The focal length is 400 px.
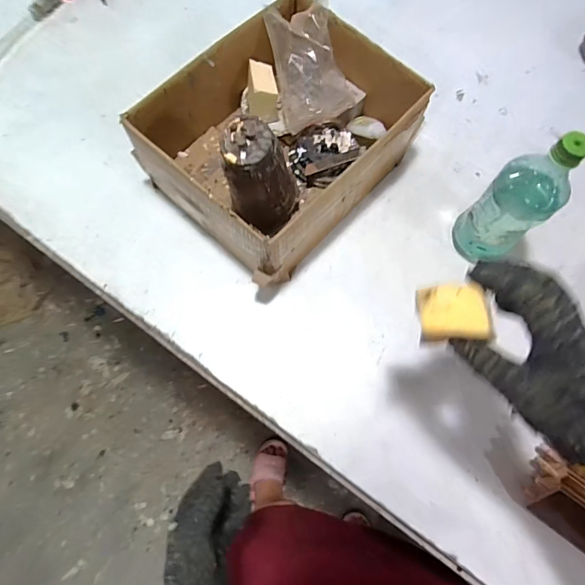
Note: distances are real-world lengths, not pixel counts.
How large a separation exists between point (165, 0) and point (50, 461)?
1289 mm

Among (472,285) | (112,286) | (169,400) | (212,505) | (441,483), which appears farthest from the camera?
(169,400)

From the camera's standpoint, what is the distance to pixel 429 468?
1.581ft

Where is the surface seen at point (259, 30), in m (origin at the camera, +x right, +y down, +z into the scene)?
(-0.046, -0.358, 0.552)

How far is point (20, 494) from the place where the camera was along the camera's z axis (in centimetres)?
120.5

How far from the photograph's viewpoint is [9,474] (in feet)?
4.004

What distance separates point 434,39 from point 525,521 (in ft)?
2.524

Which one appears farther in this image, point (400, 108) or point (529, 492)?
point (400, 108)

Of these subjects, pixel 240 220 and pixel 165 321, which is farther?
pixel 165 321

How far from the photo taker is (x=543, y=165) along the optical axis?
450 millimetres

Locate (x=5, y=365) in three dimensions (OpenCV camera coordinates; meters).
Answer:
(-0.956, 0.244, 1.321)

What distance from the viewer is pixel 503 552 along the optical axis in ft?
1.499

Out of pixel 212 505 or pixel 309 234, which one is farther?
pixel 309 234

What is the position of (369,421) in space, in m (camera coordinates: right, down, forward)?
(0.096, 0.162, 0.497)

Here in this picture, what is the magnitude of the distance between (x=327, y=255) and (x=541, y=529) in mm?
424

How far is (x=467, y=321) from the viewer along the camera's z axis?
1.013ft

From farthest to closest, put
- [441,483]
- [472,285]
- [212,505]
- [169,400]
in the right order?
[169,400] → [441,483] → [212,505] → [472,285]

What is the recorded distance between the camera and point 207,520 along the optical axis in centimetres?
41.9

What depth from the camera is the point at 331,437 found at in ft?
1.614

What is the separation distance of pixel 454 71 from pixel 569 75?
0.202 metres

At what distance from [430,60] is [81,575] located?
61.55 inches

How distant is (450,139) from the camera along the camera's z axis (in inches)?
25.31

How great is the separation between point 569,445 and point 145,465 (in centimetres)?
124.5
